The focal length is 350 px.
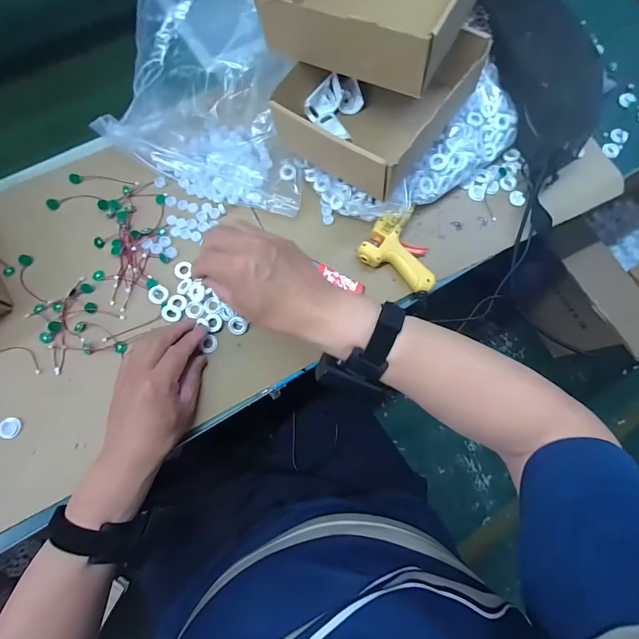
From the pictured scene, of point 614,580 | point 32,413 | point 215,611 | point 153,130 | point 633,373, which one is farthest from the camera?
point 633,373

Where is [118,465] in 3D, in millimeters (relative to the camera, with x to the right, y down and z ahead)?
(-201, 146, 346)

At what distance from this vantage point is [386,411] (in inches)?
44.39

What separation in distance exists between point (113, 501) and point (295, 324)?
24.7 centimetres

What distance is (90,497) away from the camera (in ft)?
1.104

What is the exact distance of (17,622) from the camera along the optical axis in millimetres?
285

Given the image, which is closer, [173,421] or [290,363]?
[173,421]

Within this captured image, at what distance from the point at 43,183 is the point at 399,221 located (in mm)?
496

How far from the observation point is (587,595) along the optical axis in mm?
203

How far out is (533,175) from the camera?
1.515ft

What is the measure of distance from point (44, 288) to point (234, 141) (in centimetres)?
36.4

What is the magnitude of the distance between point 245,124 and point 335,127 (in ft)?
0.468

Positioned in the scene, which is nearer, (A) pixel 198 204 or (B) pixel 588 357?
(A) pixel 198 204

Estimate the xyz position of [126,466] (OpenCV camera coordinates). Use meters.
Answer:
(-0.192, 0.147, 0.346)

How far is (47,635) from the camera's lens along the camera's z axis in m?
0.296

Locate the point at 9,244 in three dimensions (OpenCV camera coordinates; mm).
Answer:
(-422, -102, 473)

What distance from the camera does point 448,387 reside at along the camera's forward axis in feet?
1.057

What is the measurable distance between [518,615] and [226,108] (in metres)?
0.647

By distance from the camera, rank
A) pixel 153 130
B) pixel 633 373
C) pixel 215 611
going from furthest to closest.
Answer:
pixel 633 373, pixel 153 130, pixel 215 611

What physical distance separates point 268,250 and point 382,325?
0.395 feet

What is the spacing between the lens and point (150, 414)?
35.0 cm

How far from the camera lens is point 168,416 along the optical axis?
0.357 meters
